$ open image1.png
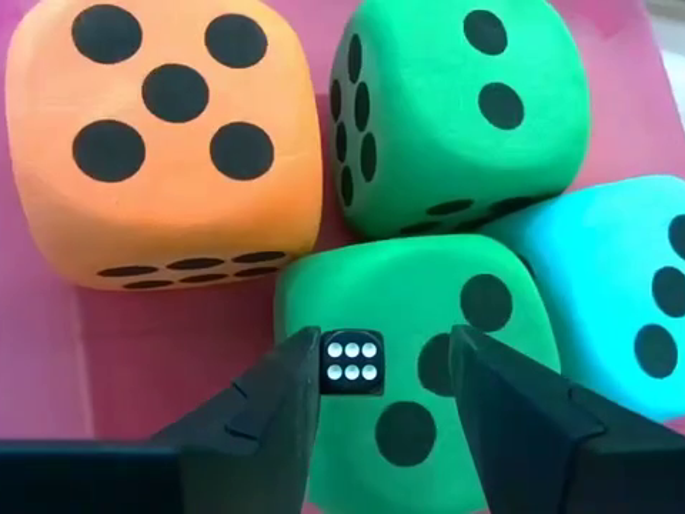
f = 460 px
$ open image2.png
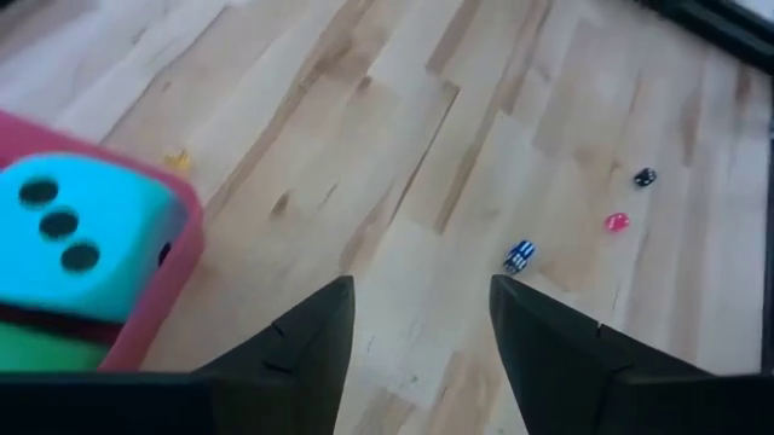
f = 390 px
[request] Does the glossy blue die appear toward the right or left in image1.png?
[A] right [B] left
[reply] A
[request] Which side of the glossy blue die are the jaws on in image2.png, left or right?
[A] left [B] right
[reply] B
